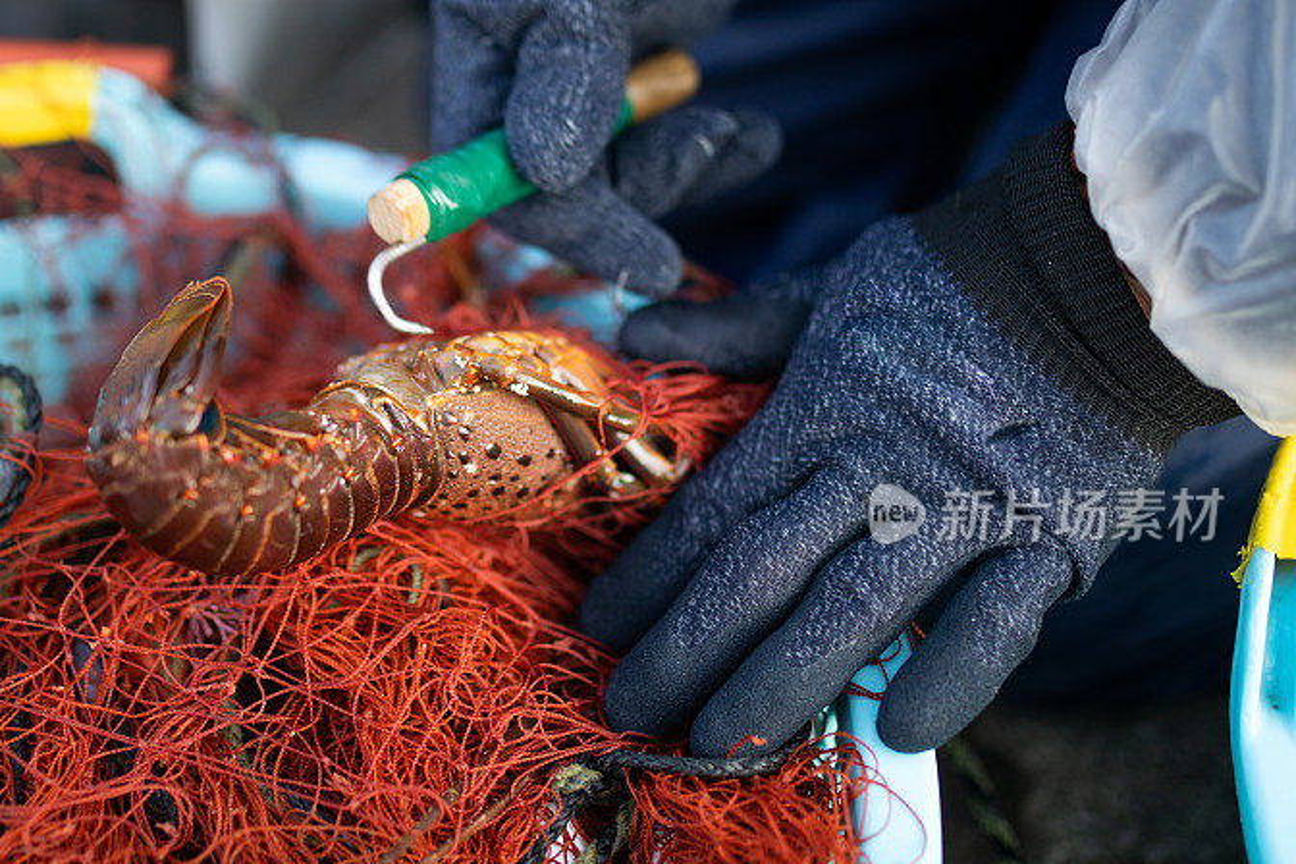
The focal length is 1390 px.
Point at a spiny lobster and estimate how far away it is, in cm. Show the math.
Pixel: (351, 440)
Edge pixels: (85, 458), (658, 429)
Span in pixels = √((658 − 85)² + (458 − 429)²) = 574 px
True span ≈ 16.0 cm
Depth = focal length × true span ÷ span in pixels = 1390 × 16.0 ÷ 574 = 38.7 cm
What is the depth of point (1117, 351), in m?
0.41
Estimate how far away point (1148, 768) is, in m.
0.60
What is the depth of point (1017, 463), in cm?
41.4
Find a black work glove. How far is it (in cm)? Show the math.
Pixel: (911, 427)
Edge pixels: (639, 728), (1107, 242)
Span in pixels = √((1107 − 639)² + (728 − 242)²) = 675 px
True span ≈ 20.3 cm
Depth = focal length × true span ÷ span in pixels = 1390 × 20.3 ÷ 675 = 41.8 cm
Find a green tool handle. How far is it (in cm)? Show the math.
Pixel: (496, 174)
Edge pixels: (377, 228), (693, 70)
Span in pixels = √((693 − 377)² + (228 − 70)²) = 353 px
True span ≈ 10.9 cm
Depth = focal length × true span ÷ span in pixels = 1390 × 10.9 ÷ 353 = 42.9 cm
